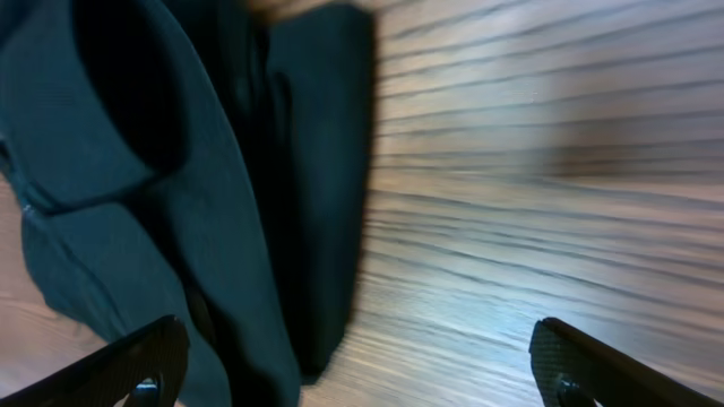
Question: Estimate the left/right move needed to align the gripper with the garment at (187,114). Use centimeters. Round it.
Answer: 6 cm to the left

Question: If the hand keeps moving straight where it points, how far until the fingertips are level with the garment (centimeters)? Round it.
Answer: 6 cm

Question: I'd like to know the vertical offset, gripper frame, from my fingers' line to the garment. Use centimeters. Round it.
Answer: 5 cm up

